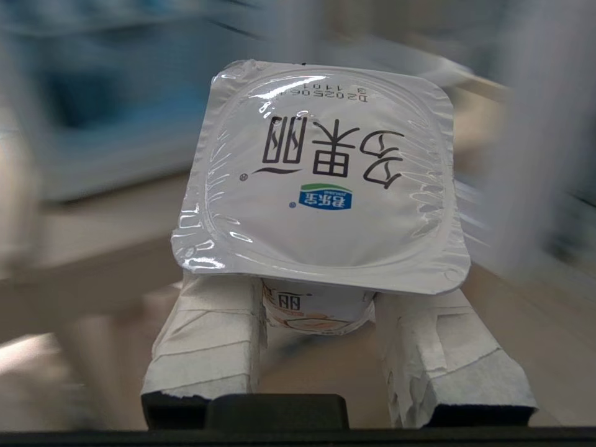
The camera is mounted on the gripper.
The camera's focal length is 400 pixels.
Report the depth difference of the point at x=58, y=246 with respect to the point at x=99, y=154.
-3.1 inches
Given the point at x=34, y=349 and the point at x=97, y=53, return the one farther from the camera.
The point at x=34, y=349
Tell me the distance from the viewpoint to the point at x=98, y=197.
21.5 inches
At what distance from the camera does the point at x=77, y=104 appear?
22.9 inches
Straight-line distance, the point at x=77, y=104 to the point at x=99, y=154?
4.2 inches
